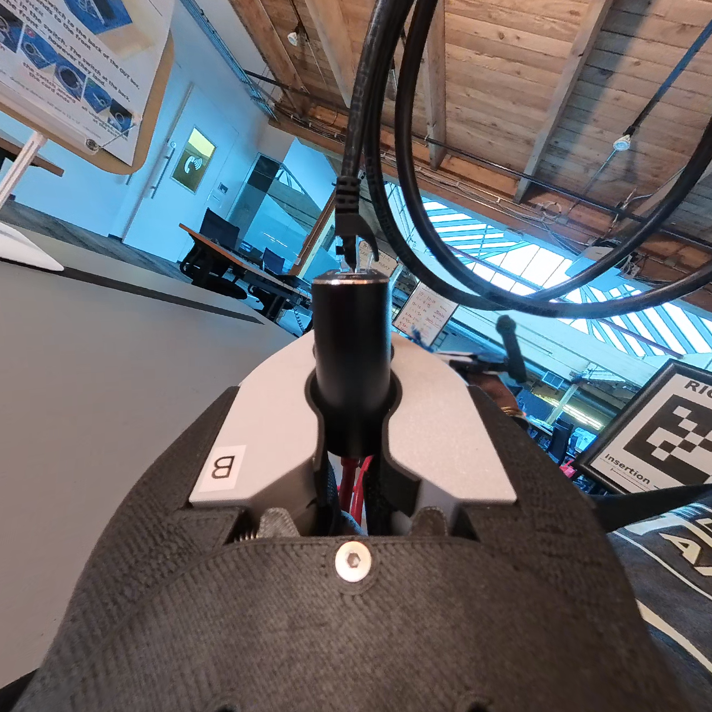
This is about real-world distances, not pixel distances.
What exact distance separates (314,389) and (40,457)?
16.8 cm

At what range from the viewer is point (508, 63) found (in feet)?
8.852

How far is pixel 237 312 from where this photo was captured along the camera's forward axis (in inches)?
30.15

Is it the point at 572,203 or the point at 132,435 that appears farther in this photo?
the point at 572,203

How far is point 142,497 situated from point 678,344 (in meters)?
6.884

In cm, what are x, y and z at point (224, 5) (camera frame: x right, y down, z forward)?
(-160.8, -427.6, 364.3)

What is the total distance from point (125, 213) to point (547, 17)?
504.6cm

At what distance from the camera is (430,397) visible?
0.292 feet

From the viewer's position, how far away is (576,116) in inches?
110.32

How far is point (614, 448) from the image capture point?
0.619 metres

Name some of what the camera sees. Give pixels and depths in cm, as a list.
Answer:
- black cylindrical switch [351, 308]: 7.8 cm
- framed marker sign [674, 424]: 58.2 cm
- black ethernet plug [346, 216]: 9.5 cm

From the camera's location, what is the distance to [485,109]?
128.37 inches

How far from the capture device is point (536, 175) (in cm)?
376.0

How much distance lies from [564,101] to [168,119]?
4615 mm

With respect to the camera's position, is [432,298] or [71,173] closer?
[432,298]

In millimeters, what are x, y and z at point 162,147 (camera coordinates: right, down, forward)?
(-2646, -2854, 4086)

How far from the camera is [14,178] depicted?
1.212 ft

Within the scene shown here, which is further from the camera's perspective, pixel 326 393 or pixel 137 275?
pixel 137 275
